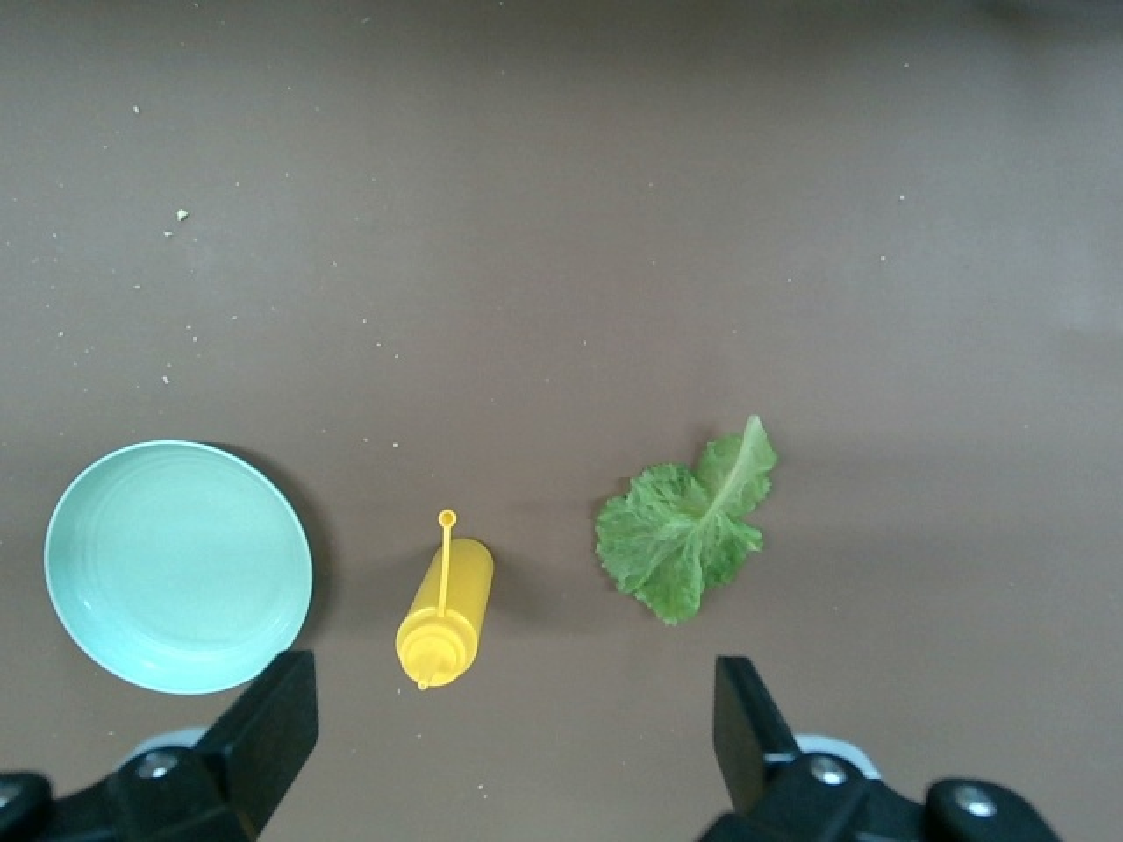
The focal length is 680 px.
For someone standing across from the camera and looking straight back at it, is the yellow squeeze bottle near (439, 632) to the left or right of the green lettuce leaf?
right
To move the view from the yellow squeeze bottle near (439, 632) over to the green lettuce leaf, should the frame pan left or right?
right
